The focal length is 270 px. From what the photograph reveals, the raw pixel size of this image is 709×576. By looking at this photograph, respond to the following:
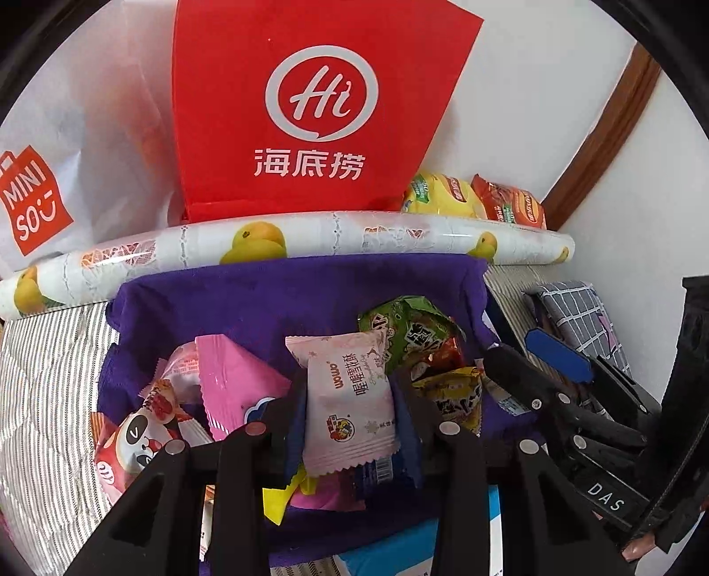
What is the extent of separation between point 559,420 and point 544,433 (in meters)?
0.010

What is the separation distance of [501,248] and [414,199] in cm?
12.4

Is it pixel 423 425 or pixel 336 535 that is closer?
pixel 423 425

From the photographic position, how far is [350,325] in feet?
0.756

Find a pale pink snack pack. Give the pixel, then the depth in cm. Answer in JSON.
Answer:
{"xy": [348, 409], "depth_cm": 10.0}

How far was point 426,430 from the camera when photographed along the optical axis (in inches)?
3.08

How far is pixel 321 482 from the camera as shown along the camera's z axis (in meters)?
0.118

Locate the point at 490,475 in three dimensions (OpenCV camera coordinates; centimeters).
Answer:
(4.2, 5.0, 6.2)

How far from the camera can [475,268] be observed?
26.2 cm

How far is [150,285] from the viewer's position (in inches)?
6.64

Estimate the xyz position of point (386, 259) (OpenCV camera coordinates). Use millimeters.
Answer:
(33, -43, 243)

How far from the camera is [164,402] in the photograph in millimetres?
111

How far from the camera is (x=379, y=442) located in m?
0.101

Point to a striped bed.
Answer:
(48, 377)

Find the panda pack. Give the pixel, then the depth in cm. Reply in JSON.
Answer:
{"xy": [132, 438], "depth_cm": 8.1}

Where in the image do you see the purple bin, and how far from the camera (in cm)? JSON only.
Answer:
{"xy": [283, 292], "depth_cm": 22.1}

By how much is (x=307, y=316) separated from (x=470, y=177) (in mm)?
383

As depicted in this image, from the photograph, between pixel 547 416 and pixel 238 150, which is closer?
pixel 547 416

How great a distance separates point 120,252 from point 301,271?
154 millimetres

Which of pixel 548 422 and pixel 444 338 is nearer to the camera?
pixel 548 422

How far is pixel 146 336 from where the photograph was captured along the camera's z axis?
0.510 feet
